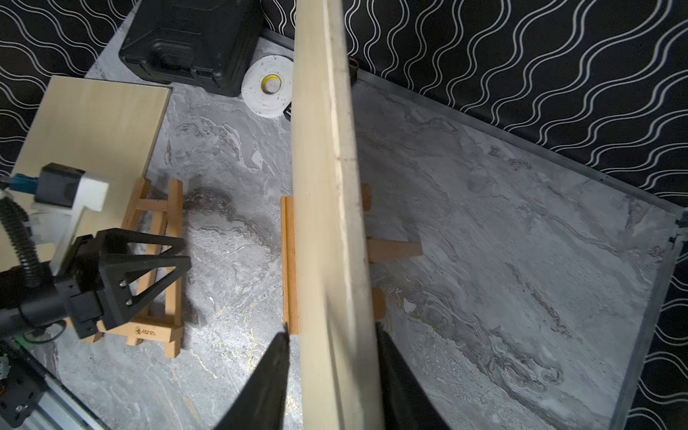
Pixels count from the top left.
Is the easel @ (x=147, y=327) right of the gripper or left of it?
left

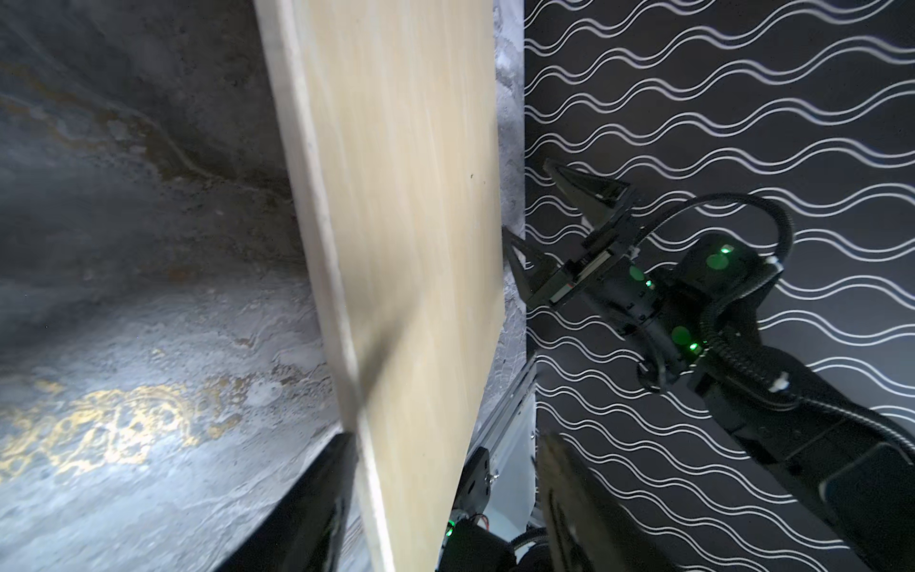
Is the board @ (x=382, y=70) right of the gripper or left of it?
left

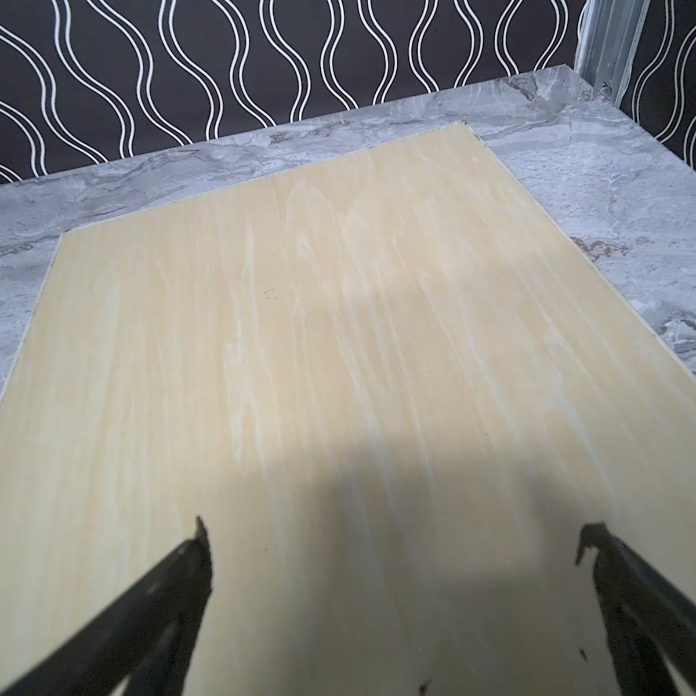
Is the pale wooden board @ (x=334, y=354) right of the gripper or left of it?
left

